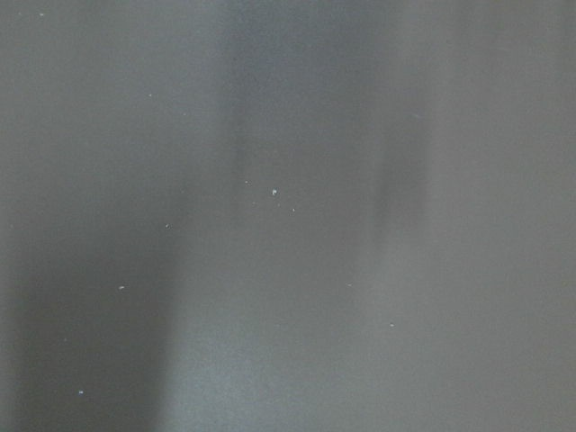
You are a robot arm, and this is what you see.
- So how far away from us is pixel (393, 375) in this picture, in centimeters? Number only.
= 28.8
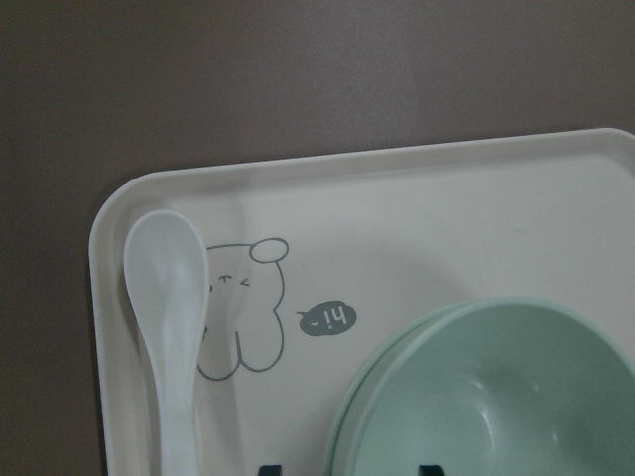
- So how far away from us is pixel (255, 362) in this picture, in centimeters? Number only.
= 21.8
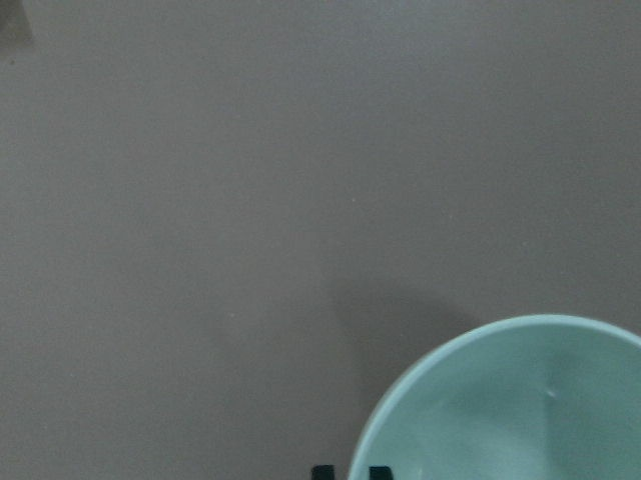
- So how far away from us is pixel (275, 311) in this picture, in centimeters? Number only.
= 19.6
